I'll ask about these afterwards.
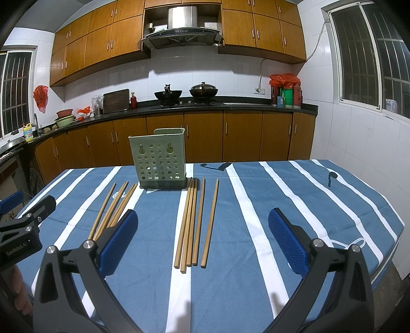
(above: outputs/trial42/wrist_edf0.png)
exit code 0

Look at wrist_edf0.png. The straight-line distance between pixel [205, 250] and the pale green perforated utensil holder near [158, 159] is 0.23 m.
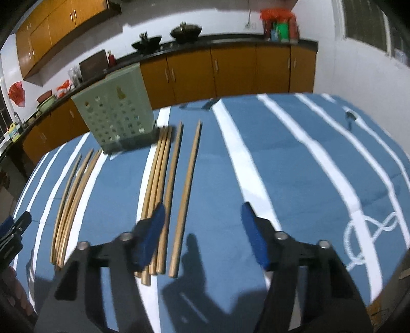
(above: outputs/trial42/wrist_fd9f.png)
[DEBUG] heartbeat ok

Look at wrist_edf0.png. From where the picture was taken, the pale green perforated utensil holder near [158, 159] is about 0.37 m away.
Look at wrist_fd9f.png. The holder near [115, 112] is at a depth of 0.23 m.
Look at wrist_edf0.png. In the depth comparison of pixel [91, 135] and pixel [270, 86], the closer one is pixel [91, 135].
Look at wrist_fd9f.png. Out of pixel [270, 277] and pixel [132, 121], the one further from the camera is pixel [132, 121].
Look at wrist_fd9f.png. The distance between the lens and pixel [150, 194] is 0.20 m.
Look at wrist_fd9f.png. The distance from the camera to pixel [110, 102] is 0.21 m.
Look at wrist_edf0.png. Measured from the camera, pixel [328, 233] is 0.22 m away.
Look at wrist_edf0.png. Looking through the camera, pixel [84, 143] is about 1.46 m away.
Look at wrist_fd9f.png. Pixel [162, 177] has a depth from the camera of 0.21 m.
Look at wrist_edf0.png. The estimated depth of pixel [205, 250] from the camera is 0.23 m.
